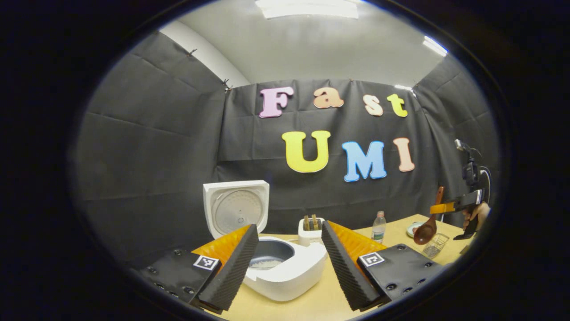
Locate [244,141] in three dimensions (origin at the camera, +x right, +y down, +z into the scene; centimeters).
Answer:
(-32.9, -18.5, 105.9)

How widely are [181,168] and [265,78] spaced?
9.292ft

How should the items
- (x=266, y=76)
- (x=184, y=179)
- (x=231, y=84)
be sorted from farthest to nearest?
(x=266, y=76) → (x=231, y=84) → (x=184, y=179)

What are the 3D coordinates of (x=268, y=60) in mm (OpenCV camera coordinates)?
(-337, -2203, 2006)

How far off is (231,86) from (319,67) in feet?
5.98

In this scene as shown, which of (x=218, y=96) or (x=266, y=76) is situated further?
(x=266, y=76)

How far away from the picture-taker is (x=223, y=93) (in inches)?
44.95

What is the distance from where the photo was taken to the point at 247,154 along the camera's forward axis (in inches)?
40.74

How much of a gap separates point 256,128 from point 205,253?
108.6 centimetres

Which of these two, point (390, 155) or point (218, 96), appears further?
point (218, 96)

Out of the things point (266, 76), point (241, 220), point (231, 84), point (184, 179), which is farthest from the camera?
point (266, 76)

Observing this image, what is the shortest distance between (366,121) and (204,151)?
1292 mm

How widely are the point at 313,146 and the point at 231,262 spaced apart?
0.97m

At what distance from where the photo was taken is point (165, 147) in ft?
1.98

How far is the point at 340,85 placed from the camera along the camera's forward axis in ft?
3.49

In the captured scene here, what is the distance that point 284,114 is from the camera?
1071 millimetres

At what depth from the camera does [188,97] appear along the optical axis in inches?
29.12

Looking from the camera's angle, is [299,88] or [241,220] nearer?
[241,220]

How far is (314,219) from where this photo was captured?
628mm

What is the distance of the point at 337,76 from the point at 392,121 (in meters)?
1.97

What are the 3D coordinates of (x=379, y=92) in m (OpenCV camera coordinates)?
(0.905, -0.777, 0.995)

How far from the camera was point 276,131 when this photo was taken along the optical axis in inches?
41.15

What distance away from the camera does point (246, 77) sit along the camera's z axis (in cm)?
254.3
